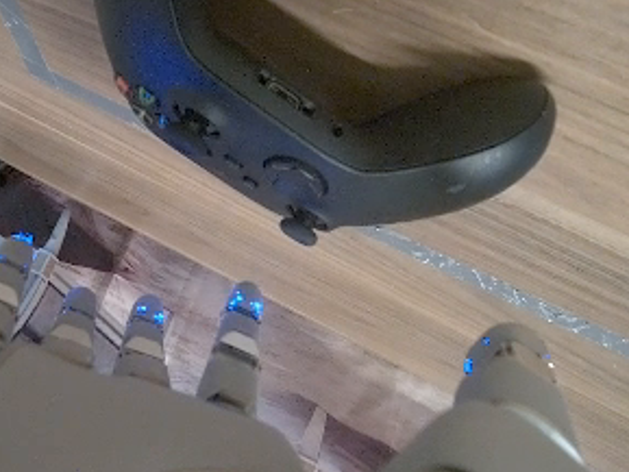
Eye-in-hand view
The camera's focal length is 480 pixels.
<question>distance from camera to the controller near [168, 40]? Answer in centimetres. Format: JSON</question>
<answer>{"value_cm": 14.2}</answer>
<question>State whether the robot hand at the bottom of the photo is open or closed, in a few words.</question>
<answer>The hand is open.</answer>
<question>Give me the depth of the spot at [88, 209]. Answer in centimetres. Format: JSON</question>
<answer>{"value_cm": 52.9}</answer>
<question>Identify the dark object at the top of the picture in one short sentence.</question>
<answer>It is a black game controller.</answer>
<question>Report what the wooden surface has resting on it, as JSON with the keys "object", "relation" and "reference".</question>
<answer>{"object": "game controller", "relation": "on", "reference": "wooden surface"}</answer>
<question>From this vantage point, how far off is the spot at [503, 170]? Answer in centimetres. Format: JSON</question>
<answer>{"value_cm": 16.7}</answer>
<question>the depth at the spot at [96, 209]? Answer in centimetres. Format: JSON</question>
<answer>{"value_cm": 51.6}</answer>
